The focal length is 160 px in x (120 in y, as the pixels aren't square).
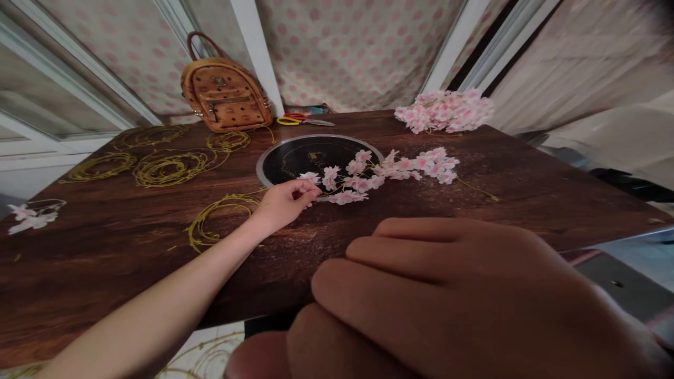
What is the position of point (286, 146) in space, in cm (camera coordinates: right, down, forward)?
(-11.9, -15.0, 45.8)

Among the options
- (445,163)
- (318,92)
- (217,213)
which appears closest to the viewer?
(217,213)

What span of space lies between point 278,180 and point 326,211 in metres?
0.146

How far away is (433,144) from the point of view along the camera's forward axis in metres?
0.469

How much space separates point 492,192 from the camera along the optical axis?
34.3 cm

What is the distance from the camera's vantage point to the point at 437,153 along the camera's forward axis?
36.8cm

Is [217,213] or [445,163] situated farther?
[445,163]

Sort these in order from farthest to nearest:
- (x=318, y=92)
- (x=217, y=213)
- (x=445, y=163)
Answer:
(x=318, y=92)
(x=445, y=163)
(x=217, y=213)

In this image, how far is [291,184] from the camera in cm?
26.2

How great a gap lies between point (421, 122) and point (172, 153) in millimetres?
688

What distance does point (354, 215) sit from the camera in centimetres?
29.6

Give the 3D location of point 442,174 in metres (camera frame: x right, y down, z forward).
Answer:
(0.238, -0.036, 0.347)

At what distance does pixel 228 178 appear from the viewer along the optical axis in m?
0.369

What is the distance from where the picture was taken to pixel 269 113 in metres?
0.524

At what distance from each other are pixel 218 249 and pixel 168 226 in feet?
0.591

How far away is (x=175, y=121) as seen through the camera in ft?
2.144

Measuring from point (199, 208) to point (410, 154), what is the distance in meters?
0.505

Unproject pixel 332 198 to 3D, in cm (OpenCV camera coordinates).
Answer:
(0.6, 2.8, 29.6)

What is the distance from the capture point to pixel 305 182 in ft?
0.943

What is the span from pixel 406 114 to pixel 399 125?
0.069m

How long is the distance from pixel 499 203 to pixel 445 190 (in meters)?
0.097
